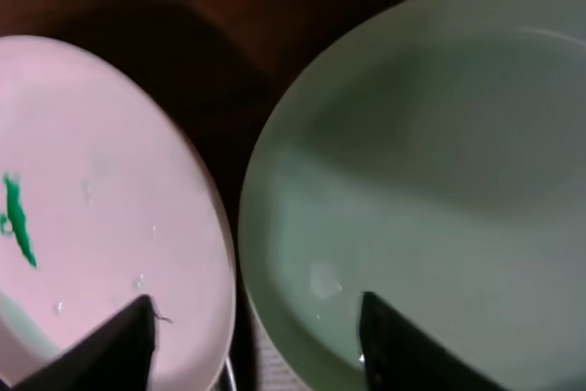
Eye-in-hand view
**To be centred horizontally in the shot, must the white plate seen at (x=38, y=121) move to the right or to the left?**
Right

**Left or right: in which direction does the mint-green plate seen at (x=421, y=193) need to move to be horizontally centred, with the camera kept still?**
Left

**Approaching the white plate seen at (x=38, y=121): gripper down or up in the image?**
Up

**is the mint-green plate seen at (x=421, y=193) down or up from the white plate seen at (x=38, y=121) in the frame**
Down

